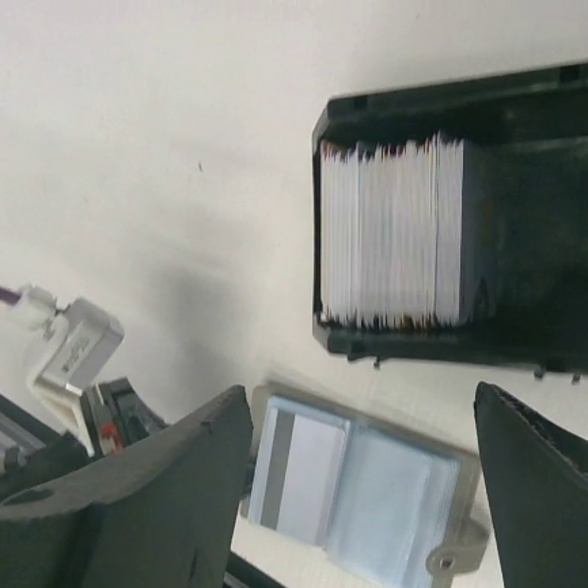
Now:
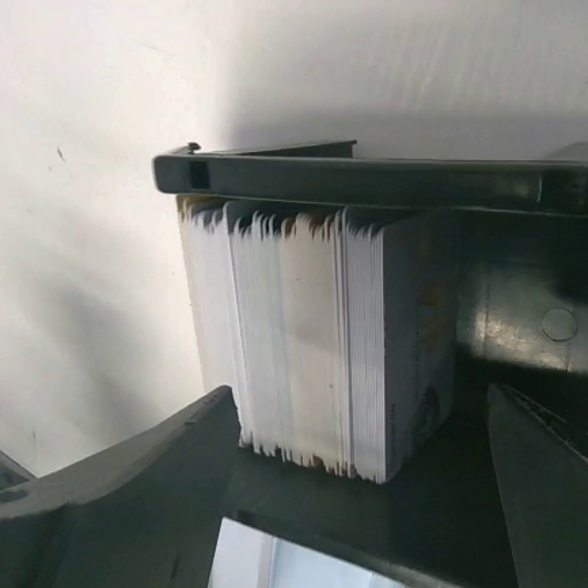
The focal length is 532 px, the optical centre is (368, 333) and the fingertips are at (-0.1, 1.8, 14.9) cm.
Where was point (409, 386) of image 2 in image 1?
[472, 265]
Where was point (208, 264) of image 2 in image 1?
[340, 188]
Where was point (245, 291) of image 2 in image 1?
[365, 202]
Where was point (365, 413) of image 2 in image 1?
[446, 273]
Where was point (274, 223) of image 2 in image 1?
[391, 148]
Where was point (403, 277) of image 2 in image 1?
[471, 182]
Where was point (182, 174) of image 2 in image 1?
[347, 111]
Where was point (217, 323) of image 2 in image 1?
[341, 232]
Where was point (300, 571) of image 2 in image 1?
[363, 485]
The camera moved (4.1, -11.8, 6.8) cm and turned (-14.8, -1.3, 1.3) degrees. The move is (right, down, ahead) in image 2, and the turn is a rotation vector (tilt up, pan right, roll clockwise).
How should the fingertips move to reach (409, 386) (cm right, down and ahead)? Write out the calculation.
In image 1: (472, 265)
Lens distortion: small
With the camera's turn undone = (472, 265) rotated by (14.8, 1.3, -1.3) degrees = (489, 114)
Disparity in y = 114 - 386 = -272 px
Pixels from centre = 114 - 333 = -219 px
Depth = (focal length · move down - pixels from centre · move ahead) / disparity = (532 · (-11.8) - (-219) · 6.8) / (-272) = (-6277.6 - (-1489.2)) / (-272) = -4788.4 / (-272) = 17.6 cm
Right of the camera = (x - centre x) · depth / focal length = (409 - 368) · 17.6 / 532 = 1.4 cm
Down from the camera = (y - centre y) · depth / focal length = (386 - 333) · 17.6 / 532 = 1.8 cm
Offset = (right, down, depth) - fingertips = (1.4, 1.8, 17.6) - (-0.1, 1.8, 14.9) = (1.5, 0.0, 2.7) cm
If I closed now, would that point be between the fingertips? no
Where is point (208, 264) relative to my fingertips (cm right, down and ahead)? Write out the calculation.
In image 1: (340, 188)
Lens distortion: small
With the camera's turn undone = (340, 188) rotated by (14.8, 1.3, -1.3) degrees = (344, 26)
Disparity in y = 26 - 264 = -238 px
Pixels from centre = 26 - 333 = -307 px
Depth = (focal length · move down - pixels from centre · move ahead) / disparity = (532 · (-11.8) - (-307) · 6.8) / (-238) = (-6277.6 - (-2087.6)) / (-238) = -4190 / (-238) = 17.6 cm
Right of the camera = (x - centre x) · depth / focal length = (208 - 368) · 17.6 / 532 = -5.3 cm
Down from the camera = (y - centre y) · depth / focal length = (264 - 333) · 17.6 / 532 = -2.3 cm
Offset = (right, down, depth) - fingertips = (-5.3, -2.3, 17.6) - (-0.1, 1.8, 14.9) = (-5.2, -4.1, 2.7) cm
If I closed now, would that point be between the fingertips? no
